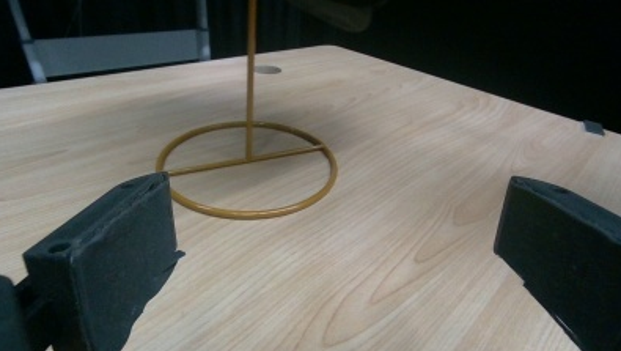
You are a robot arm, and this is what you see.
In camera coordinates, the spot at pixel (175, 343) has a depth of 17 cm.
Taking depth into account, the spot at pixel (316, 95) and the spot at pixel (337, 249) are 30 cm apart.
Ranking the spot at pixel (239, 222) and the spot at pixel (140, 326) by depth, the farther comes out as the spot at pixel (239, 222).
The range from the camera to the spot at pixel (337, 249) is 23 cm.
The camera is separated from the spot at pixel (30, 230) by 22 cm.
